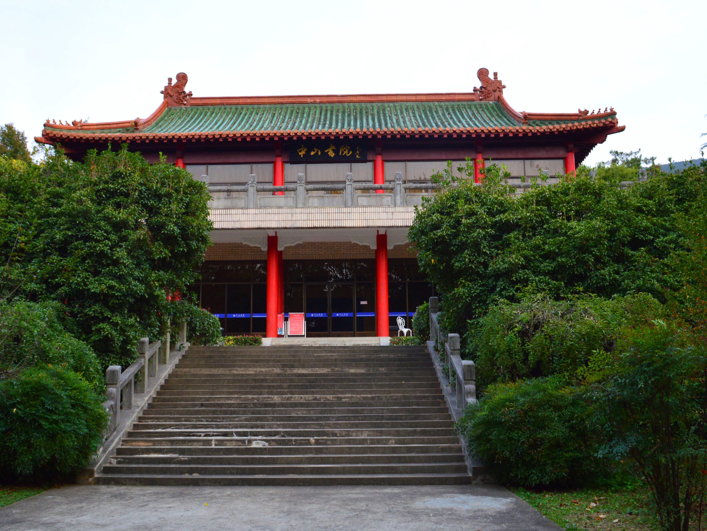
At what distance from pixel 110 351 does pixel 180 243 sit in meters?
2.32

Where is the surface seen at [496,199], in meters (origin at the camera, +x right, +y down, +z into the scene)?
(2.65, -1.24, 12.38)

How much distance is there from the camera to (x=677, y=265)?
7393 mm

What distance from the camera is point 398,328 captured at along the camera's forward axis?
2001cm

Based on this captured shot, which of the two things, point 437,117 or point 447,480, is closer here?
point 447,480

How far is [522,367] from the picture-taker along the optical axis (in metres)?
9.83

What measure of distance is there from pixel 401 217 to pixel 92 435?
33.1ft

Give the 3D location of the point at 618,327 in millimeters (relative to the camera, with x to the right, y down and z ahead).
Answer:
(3482, 806, 8825)

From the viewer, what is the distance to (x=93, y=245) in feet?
36.4

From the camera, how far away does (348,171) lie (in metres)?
19.6

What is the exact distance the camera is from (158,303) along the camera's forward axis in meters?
12.0

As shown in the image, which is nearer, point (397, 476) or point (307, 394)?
point (397, 476)

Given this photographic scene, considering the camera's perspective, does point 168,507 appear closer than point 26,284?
Yes

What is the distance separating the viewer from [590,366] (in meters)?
8.57

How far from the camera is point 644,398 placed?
5.22 m

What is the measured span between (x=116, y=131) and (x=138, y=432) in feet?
38.0

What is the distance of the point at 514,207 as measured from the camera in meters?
12.2

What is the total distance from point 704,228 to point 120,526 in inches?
256

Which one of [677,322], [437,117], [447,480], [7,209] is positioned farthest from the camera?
[437,117]

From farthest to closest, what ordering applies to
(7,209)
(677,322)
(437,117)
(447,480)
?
(437,117)
(7,209)
(447,480)
(677,322)

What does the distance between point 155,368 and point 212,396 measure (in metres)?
1.31

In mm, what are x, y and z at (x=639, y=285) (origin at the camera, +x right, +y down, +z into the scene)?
(4699, 329, 11033)

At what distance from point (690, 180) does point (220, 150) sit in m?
12.4
